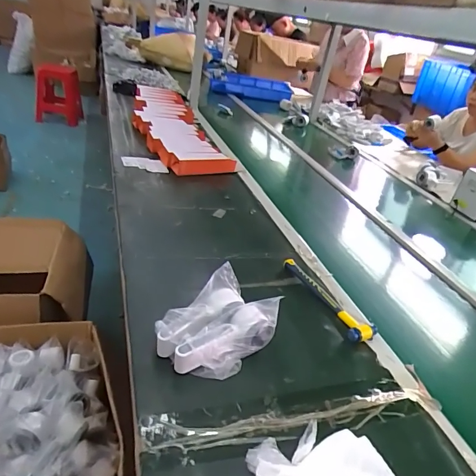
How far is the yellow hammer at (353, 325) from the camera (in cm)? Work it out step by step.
Edges: (283, 265), (372, 337)
Real size parallel to the image plane ≈ 22.9 cm
Size in pixels = sqrt((372 - 283)^2 + (337 - 265)^2) = 114 px
Focal length ≈ 390 px
Distance = focal length * real size / size in pixels = 390 * 22.9 / 114 = 78.3 cm
